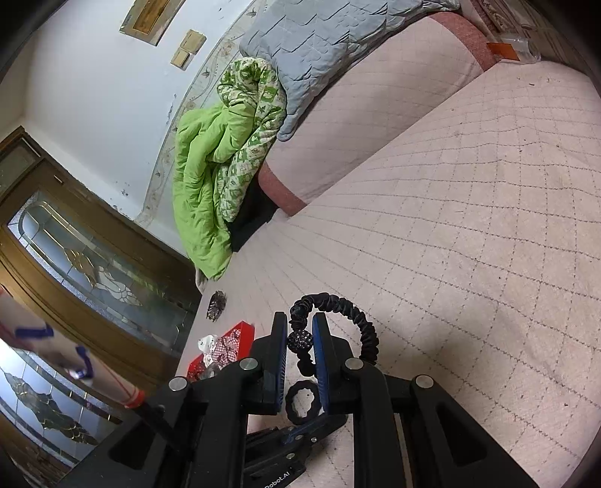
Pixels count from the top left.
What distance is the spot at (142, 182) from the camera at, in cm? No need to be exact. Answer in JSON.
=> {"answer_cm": 105}
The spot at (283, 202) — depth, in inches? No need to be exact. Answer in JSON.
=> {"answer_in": 26}
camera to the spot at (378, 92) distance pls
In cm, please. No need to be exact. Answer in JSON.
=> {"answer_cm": 39}
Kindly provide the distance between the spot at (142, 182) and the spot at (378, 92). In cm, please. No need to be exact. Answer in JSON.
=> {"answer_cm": 125}
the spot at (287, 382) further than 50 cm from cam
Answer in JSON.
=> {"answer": false}
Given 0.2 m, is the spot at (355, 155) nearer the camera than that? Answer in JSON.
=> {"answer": false}
